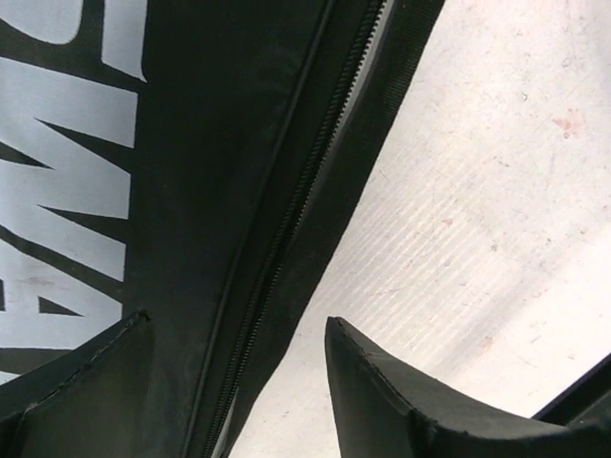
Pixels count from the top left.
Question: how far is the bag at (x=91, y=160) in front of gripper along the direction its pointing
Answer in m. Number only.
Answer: 0.045

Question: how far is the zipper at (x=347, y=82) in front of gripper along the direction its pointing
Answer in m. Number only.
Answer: 0.064

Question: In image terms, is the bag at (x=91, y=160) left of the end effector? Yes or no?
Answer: Yes.

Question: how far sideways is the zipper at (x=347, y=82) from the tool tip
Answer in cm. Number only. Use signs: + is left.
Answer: -3.5

